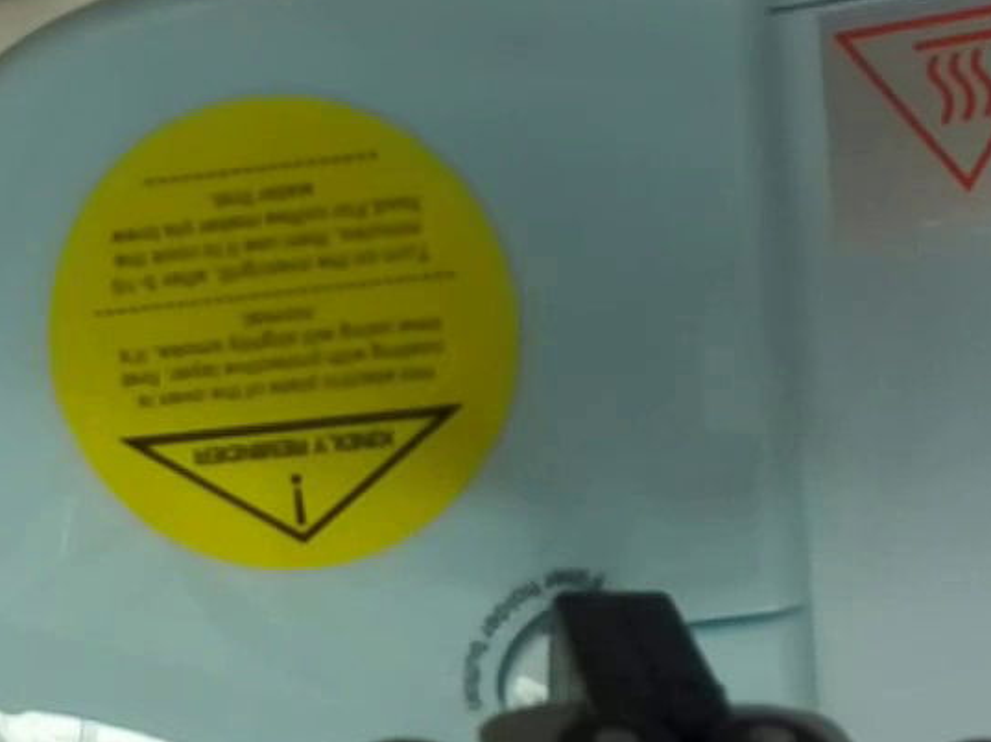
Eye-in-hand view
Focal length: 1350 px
- breadth of the yellow round sticker @ 286,333: 6.4 centimeters
